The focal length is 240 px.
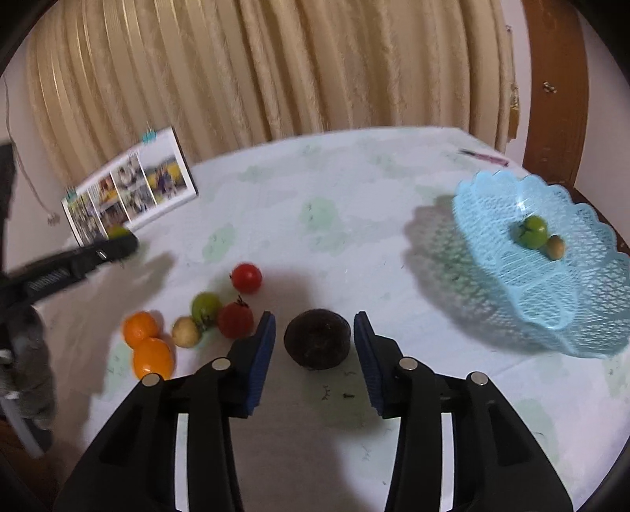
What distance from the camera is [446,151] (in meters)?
0.361

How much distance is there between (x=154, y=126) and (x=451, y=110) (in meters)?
1.177

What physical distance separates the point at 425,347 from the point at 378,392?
9.3cm

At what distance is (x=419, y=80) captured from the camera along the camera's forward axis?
68.0cm

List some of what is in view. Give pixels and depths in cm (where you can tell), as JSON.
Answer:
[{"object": "dark brown round fruit", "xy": [317, 339], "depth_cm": 13.0}, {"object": "pale yellow fruit", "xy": [186, 332], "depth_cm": 16.6}, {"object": "small brown fruit", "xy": [555, 247]}, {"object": "light blue lattice basket", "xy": [571, 299]}, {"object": "red tomato", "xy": [246, 278], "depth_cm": 20.0}, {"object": "oranges", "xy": [152, 357], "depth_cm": 14.5}]

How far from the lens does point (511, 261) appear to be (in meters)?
0.168

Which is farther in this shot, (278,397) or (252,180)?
(252,180)

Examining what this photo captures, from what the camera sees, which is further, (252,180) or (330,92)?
(330,92)

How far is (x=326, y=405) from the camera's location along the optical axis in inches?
5.15

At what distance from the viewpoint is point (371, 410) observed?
122mm

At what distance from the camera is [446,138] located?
402mm

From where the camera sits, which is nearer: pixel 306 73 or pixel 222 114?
pixel 306 73

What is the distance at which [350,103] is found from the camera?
68.2 cm

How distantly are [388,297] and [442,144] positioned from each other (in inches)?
14.83

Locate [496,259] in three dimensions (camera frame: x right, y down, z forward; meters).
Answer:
(0.169, 0.001, 0.174)

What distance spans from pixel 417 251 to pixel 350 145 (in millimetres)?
297

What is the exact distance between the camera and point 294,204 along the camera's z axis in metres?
0.302

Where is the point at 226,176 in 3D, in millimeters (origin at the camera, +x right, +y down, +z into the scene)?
(-163, -157, 427)
